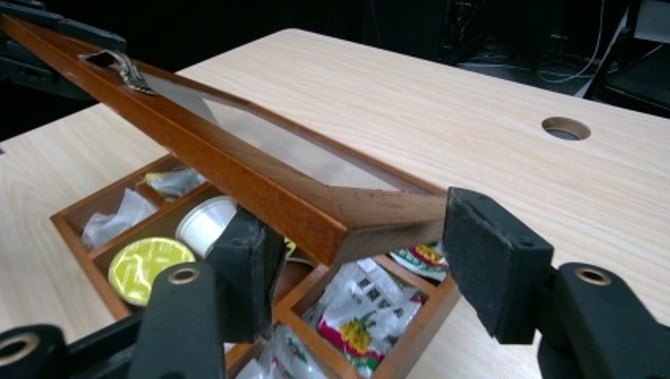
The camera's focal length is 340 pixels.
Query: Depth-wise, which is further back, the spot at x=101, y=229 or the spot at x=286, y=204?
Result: the spot at x=101, y=229
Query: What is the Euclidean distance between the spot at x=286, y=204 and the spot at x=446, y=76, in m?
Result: 0.498 metres
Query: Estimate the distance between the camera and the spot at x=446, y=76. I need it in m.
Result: 0.504 metres
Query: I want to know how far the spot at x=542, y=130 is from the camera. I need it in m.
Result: 0.393 metres
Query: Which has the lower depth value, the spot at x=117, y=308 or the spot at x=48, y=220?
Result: the spot at x=117, y=308
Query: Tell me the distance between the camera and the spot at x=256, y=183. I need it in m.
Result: 0.075 metres
